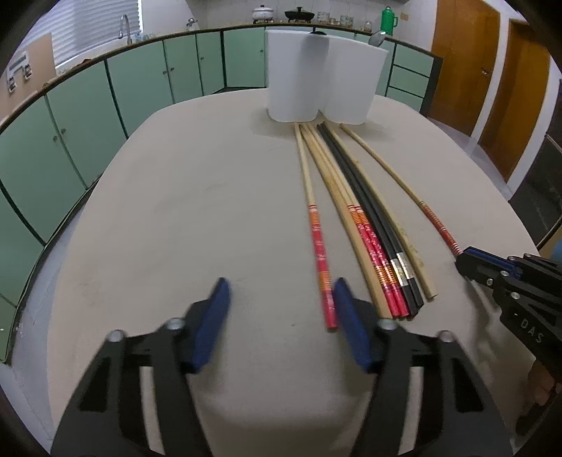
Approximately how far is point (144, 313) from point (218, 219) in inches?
3.26

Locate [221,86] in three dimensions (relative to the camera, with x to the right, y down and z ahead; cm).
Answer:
(-64.0, -152.6, 186.1)

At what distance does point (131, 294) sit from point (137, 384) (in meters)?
0.076

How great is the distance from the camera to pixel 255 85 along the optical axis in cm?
186.4

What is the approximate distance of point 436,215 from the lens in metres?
0.159

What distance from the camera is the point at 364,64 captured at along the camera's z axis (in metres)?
0.183

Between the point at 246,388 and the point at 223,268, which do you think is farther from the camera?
the point at 223,268

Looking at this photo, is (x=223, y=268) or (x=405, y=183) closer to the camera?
(x=223, y=268)

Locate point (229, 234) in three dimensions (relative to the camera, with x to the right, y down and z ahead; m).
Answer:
(-0.035, 0.003, 0.142)

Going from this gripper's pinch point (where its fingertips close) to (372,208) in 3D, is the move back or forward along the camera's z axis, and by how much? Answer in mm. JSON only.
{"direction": "forward", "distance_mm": 26}

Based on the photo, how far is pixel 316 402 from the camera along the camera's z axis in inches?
3.14

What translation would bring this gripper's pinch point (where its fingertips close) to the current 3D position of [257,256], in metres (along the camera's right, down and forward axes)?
(-0.015, -0.019, 0.002)

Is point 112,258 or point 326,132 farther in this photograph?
point 326,132

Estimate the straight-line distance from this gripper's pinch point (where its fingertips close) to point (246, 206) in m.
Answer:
0.065

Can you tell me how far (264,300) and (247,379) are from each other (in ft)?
0.147

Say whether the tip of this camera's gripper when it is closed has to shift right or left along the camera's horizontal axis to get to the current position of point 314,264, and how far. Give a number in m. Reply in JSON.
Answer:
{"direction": "right", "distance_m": 0.020}

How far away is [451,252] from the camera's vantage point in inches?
5.27

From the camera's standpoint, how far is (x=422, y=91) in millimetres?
1343

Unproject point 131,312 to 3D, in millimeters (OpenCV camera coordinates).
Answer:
(-94, 51, 103)

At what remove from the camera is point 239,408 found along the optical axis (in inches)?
3.03

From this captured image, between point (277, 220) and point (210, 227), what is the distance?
0.155 feet

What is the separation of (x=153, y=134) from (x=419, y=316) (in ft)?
1.177

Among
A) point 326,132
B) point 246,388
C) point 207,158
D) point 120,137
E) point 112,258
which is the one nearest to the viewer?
point 246,388

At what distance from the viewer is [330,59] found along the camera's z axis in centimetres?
18.2

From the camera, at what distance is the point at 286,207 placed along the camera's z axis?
15.8cm

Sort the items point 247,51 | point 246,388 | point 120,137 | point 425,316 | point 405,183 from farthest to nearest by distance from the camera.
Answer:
point 247,51 > point 120,137 > point 405,183 > point 425,316 > point 246,388

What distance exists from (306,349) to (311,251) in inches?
2.39
